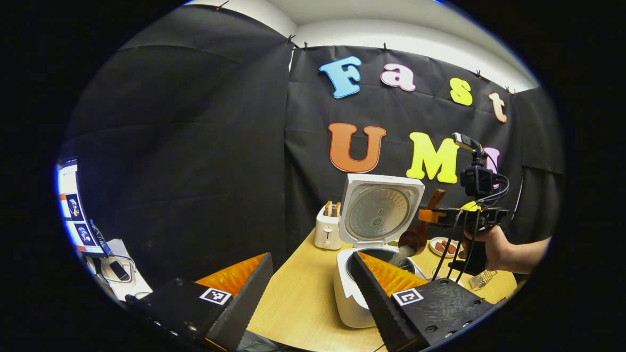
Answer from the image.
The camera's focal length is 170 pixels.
**In the actual world, the point at (x=325, y=101) is how far from the point at (x=262, y=115) in cm? Reply in plain English.**
Roughly 40.7cm.

**From where this photo was taken, how far away is the point at (x=325, y=101) in cm? Reply in plain English.**
97.3cm from the camera.

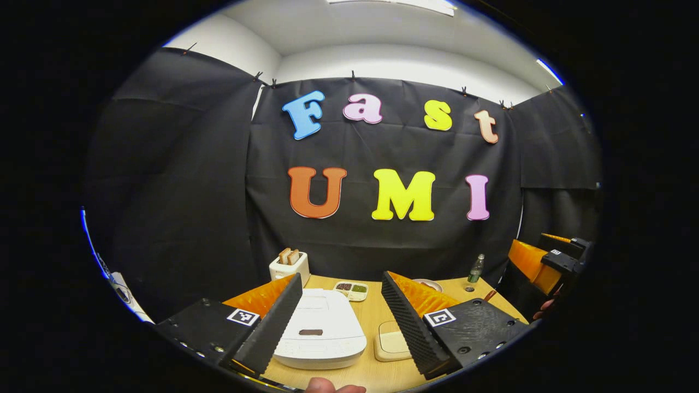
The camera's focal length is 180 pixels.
**In the actual world, the point at (x=373, y=147) is how far from the point at (x=371, y=290) in cm? Reply in plain English.**
Roughly 85.9cm.

**From where this photo was taken, how far away is the point at (x=350, y=268) in cm? Reply in plain English.**
93.4cm from the camera.

